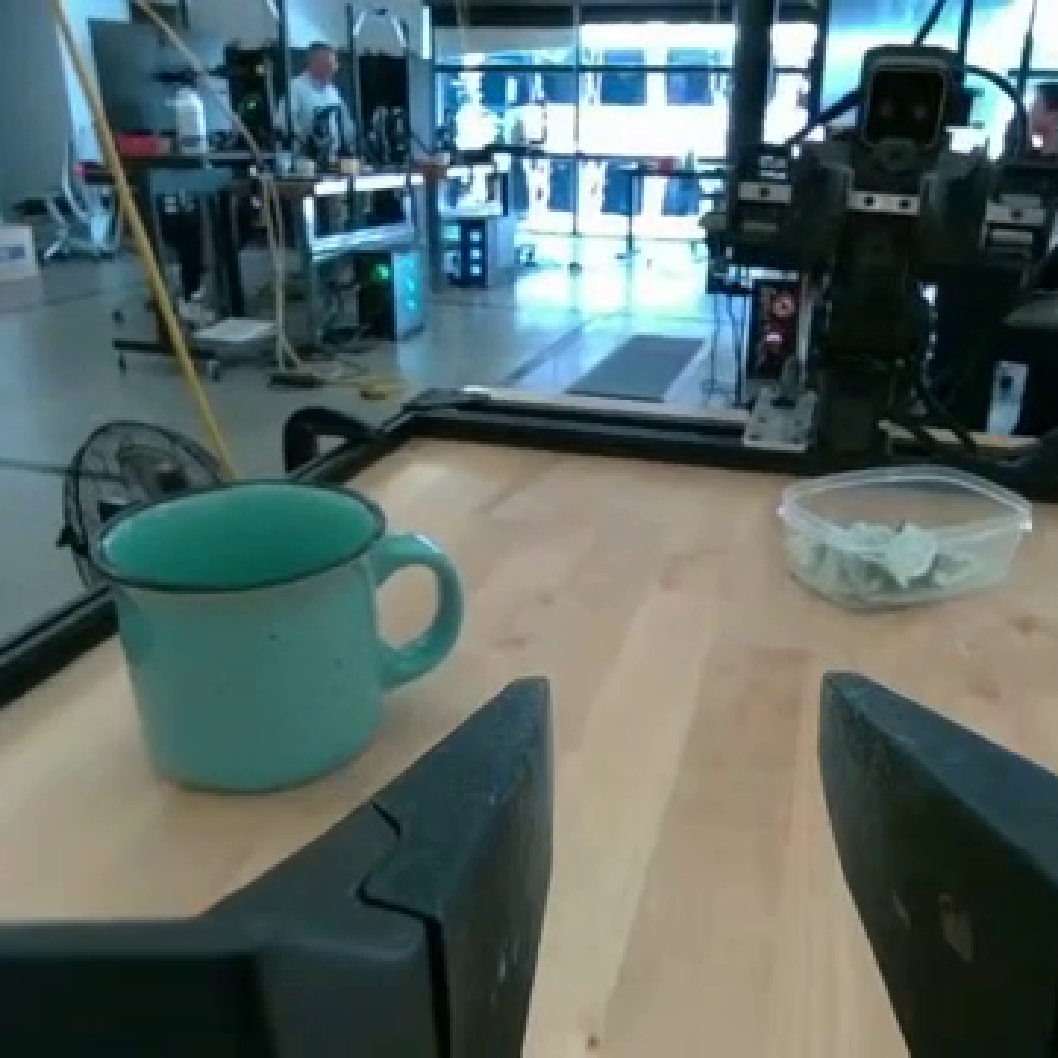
Relative to the mug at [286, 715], is the camera's pointing error a rightward one?
1: yes 2: no
1
If the image were flipped top to bottom before planning, on which side, left or right, would the mug appear?
1: right 2: left
2
